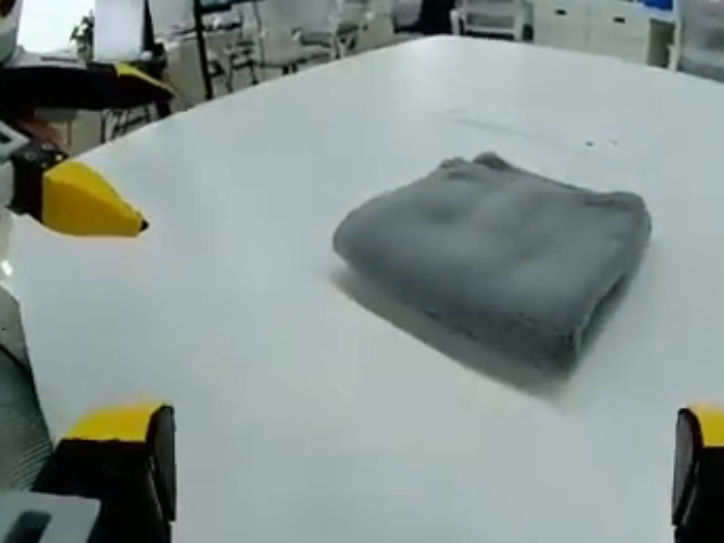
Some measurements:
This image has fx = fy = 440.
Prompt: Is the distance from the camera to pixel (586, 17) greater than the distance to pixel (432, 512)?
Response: Yes

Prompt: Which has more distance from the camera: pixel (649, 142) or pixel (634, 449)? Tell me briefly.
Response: Of pixel (634, 449) and pixel (649, 142), the one farther from the camera is pixel (649, 142).

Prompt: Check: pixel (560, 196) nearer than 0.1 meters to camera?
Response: No

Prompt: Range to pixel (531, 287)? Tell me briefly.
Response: The camera sees pixel (531, 287) at a depth of 0.242 meters.

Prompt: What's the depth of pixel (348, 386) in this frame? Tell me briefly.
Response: The camera is separated from pixel (348, 386) by 0.253 meters.

